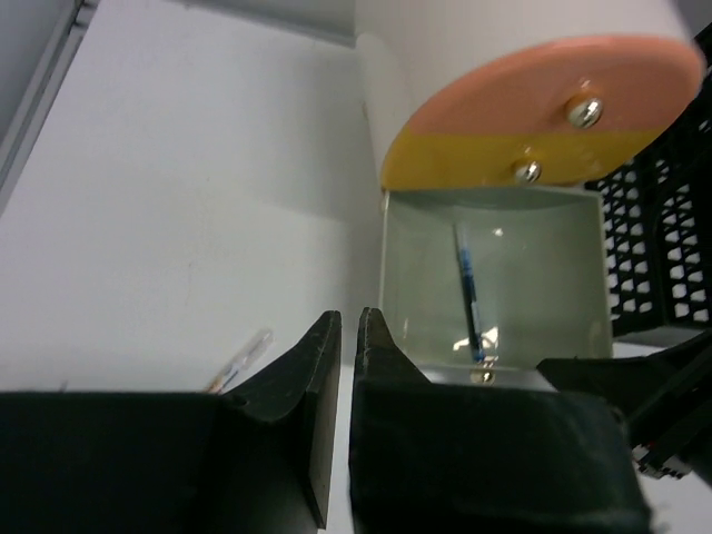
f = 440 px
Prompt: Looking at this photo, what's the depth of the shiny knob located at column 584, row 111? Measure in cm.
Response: Approximately 28.0 cm.

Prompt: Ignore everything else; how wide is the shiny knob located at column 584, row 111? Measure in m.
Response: Maybe 0.023 m.

